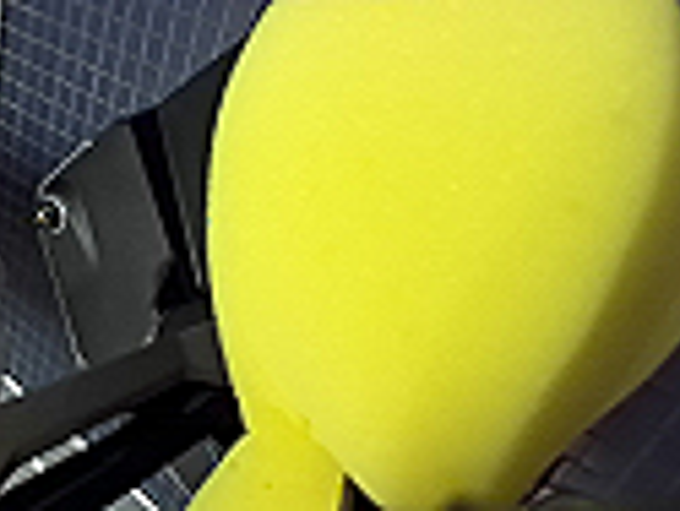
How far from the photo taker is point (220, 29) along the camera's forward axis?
73.5 centimetres

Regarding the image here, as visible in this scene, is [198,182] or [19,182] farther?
[19,182]

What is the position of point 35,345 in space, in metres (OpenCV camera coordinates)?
(-0.729, 0.215, 1.091)

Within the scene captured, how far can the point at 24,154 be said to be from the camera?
953mm

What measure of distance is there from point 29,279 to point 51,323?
111mm

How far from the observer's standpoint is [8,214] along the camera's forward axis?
1018 millimetres

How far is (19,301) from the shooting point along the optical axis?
1.08m

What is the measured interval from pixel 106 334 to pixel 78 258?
0.355 feet

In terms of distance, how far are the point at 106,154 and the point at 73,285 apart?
194 mm

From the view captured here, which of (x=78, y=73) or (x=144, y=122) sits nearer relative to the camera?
(x=144, y=122)

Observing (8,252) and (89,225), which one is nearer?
(89,225)

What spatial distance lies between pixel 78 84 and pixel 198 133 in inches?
19.30

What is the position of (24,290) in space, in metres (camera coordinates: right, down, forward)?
(-0.735, 0.083, 1.062)

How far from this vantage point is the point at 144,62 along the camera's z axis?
802mm

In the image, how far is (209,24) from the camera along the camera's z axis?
0.74 m

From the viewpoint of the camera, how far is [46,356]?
1.08 meters

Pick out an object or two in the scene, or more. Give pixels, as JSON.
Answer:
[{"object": "bright yellow sponge", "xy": [470, 247]}]

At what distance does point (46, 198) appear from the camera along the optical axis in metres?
0.61
